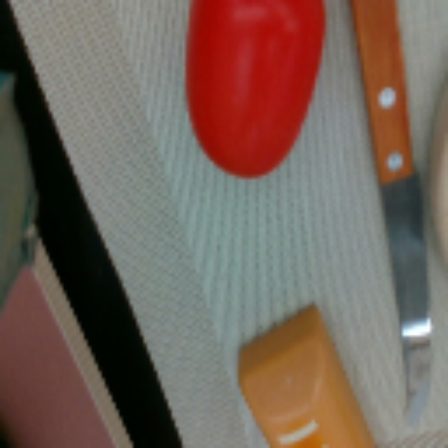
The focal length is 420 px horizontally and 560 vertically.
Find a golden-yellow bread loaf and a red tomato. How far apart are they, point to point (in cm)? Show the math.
Golden-yellow bread loaf: at (306, 386), depth: about 21.5 cm
Red tomato: at (253, 78), depth: about 15.3 cm
Gap across the image: about 10.4 cm
Depth gap = 21.5 - 15.3 = 6.2 cm
Distance = sqrt(gap across the image^2 + depth gap^2) = sqrt(10.4^2 + 6.2^2) = 12.1 cm
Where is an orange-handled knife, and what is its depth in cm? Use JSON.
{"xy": [390, 106], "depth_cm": 18.1}
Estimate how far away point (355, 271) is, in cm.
22.0
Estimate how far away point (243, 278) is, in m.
0.217
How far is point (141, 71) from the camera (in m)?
0.180
